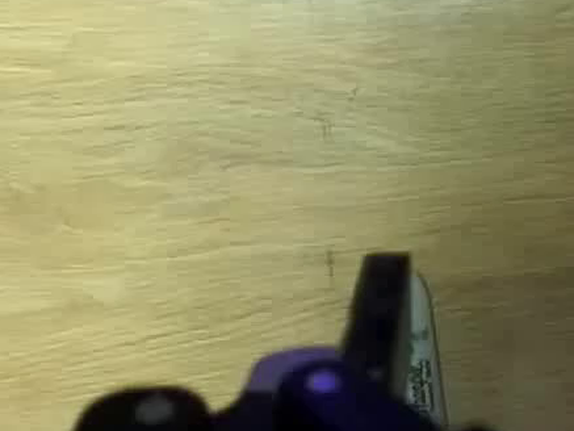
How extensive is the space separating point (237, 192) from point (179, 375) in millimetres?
94

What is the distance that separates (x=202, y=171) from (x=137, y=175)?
28 millimetres

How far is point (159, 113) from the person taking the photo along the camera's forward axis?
0.434m

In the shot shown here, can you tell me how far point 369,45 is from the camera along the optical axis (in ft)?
1.360

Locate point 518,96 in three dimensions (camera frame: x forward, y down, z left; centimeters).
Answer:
(41.3, -5.2, -10.1)

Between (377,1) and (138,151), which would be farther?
(138,151)

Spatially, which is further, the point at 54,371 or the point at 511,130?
the point at 54,371

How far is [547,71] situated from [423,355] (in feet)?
0.463

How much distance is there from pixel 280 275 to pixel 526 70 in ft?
0.476

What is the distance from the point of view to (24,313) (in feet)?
1.535

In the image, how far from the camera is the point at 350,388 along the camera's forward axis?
0.116 meters

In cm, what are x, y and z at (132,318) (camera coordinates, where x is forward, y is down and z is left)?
(46.3, 4.7, 6.9)

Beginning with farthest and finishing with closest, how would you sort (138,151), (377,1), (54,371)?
1. (54,371)
2. (138,151)
3. (377,1)

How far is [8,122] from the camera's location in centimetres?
44.2

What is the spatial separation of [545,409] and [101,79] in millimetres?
254

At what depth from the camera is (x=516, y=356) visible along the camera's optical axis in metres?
0.450

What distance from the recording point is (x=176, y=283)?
1.496ft

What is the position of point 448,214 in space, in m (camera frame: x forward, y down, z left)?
(0.432, 0.000, -0.073)

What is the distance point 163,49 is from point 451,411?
0.214 metres

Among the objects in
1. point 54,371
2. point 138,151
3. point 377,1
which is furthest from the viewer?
point 54,371

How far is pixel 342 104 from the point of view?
423 millimetres

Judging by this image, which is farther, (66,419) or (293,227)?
(66,419)

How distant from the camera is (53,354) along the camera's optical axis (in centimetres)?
47.3
